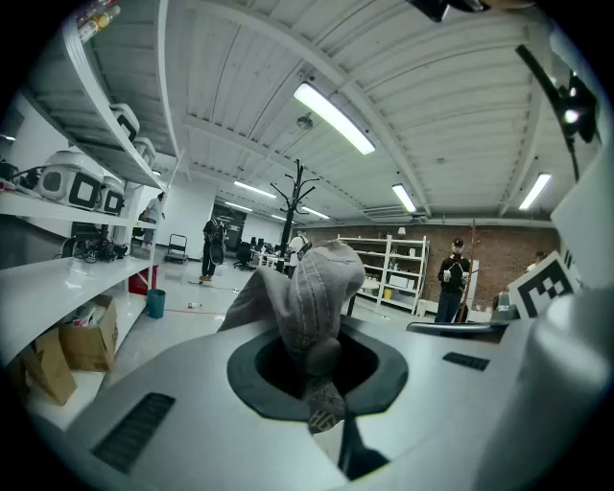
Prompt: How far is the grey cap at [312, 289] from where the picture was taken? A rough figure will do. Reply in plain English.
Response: The camera is 8 cm from the grey cap at [312, 289].

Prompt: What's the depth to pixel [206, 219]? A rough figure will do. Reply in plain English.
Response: Pixel [206, 219] sits about 399 cm away.

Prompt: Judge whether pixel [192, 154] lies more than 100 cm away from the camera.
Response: yes

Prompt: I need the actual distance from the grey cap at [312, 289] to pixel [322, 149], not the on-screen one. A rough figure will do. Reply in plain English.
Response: About 273 cm.

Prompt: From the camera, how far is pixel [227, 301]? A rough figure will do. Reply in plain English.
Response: I'd estimate 210 cm.

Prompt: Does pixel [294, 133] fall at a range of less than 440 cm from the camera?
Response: yes

